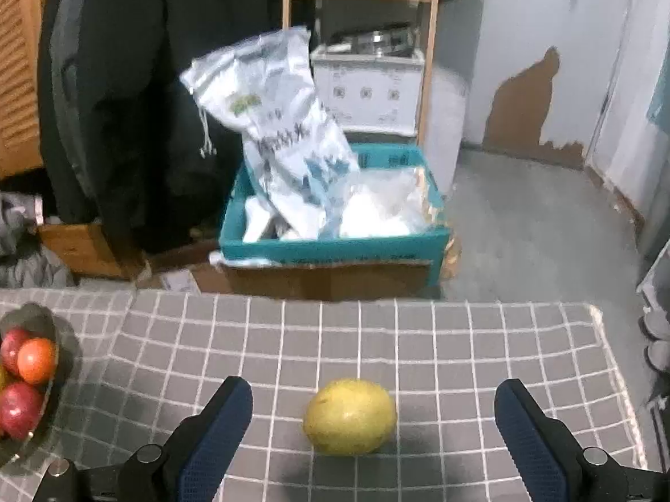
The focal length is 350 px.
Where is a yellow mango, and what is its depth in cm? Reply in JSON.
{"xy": [349, 416], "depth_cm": 26.5}
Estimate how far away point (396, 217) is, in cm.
54.1
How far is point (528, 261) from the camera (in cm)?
103.1
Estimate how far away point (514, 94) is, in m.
1.302
